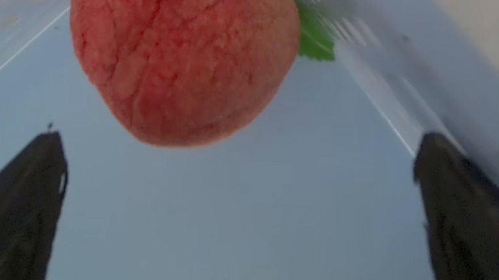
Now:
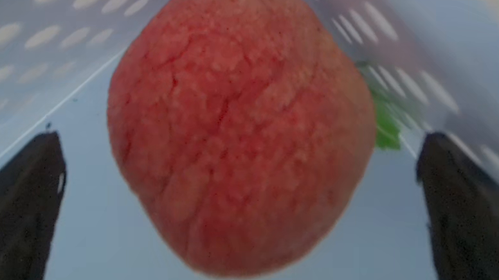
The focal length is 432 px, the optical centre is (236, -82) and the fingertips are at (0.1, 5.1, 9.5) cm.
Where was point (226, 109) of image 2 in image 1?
[159, 7]
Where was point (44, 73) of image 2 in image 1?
out of view
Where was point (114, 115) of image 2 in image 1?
[74, 20]
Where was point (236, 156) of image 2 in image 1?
[166, 44]
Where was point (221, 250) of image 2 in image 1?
[156, 118]
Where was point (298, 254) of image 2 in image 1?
[226, 127]
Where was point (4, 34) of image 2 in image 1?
out of view
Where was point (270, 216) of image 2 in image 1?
[194, 89]
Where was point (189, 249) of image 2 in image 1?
[133, 120]
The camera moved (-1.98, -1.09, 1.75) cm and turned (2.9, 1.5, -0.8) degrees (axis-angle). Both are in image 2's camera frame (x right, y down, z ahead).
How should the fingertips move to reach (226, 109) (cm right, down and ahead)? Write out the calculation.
Match in image 1: (159, 7)
Lens distortion: small
Corrected for the turn = (159, 7) rotated by (-2.9, -1.5, 0.8) degrees = (145, 29)
Parallax in x = 145 − 226 = -81 px
Pixels from centre = 145 − 236 = -91 px
Depth = (focal length × move right − pixels from centre × move ahead) ÷ parallax = (432 × (-1.98) − (-91) × 1.75) ÷ (-81) = (-855.36 − (-159.25)) ÷ (-81) = -696.11 ÷ (-81) = 8.6 cm
Right of the camera ≈ -0.2 cm
Down from the camera ≈ 3.6 cm
Offset = (right, down, depth) − fingertips = (-0.2, 3.6, 8.6) − (0.1, 5.1, 9.5) = (-0.3, -1.5, -0.9) cm
If I closed now, would that point be between the fingertips? maybe
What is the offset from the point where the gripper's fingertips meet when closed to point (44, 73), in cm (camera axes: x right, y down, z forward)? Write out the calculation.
Match in image 1: out of view, so can't triangulate
Estimated depth ≈ 12.1 cm
Right of the camera ≈ -5.4 cm
Down from the camera ≈ 4.1 cm
Offset = (right, down, depth) − fingertips = (-5.4, 4.1, 12.1) − (0.1, 5.1, 9.5) = (-5.5, -1.0, 2.6) cm
If I closed now, would that point be between the fingertips? no
